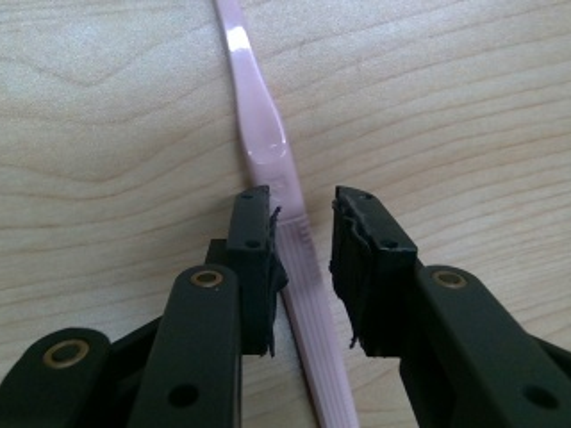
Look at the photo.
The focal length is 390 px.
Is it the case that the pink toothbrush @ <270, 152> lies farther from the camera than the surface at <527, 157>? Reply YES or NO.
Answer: NO.
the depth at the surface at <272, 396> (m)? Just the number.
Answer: 0.126
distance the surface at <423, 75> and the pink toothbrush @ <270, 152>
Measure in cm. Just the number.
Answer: 5.1
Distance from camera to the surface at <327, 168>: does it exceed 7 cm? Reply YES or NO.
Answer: YES.
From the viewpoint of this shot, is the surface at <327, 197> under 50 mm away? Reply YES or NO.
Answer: NO.
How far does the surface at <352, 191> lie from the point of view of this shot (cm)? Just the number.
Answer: 9.6
